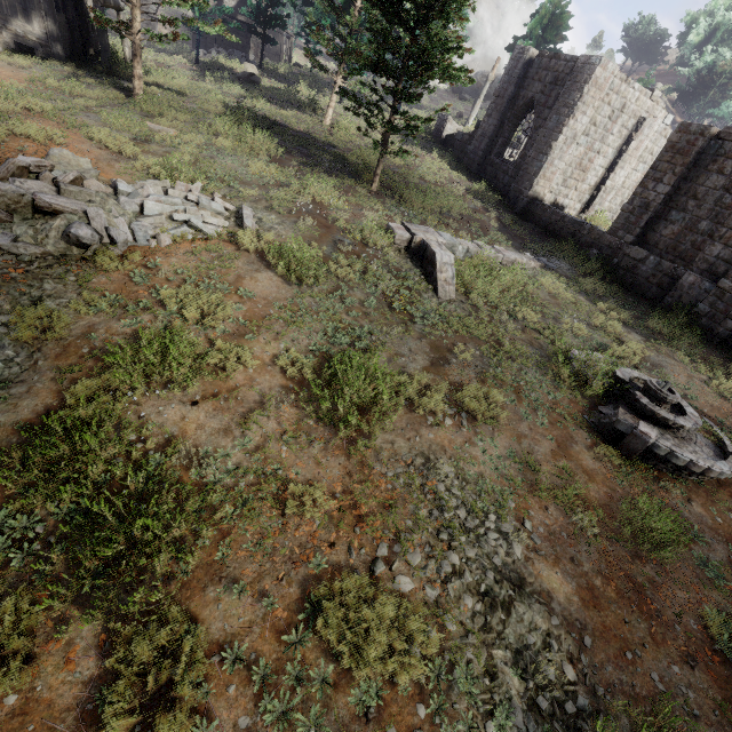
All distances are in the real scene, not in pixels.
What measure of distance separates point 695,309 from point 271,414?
15.3m

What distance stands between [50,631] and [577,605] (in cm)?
661

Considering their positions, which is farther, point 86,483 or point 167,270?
point 167,270

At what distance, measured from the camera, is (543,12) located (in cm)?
2844

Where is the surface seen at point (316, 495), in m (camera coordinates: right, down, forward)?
(-0.76, 1.98, 5.58)

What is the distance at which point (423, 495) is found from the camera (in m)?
6.11

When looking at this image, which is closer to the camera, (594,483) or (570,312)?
(594,483)

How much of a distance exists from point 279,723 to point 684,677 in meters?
5.29

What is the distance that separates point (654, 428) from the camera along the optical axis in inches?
327

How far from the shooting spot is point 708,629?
534 centimetres

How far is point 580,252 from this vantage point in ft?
51.8

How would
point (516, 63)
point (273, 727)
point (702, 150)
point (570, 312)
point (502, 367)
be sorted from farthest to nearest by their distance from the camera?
point (516, 63)
point (702, 150)
point (570, 312)
point (502, 367)
point (273, 727)

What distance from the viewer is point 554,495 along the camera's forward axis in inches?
264

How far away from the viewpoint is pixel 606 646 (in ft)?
16.4

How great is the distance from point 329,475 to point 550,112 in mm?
21063

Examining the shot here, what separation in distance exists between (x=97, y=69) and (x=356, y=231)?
17.0 m

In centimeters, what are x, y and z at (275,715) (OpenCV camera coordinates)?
(-95, 363, 381)

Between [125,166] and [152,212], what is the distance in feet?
10.4

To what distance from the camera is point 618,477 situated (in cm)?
736

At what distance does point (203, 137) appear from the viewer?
14.1 meters

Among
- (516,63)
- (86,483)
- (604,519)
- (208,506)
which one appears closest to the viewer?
(86,483)

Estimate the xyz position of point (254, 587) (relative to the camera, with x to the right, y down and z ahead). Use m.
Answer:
(-1.42, 2.81, 4.64)

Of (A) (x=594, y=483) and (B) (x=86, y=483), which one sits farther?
(A) (x=594, y=483)
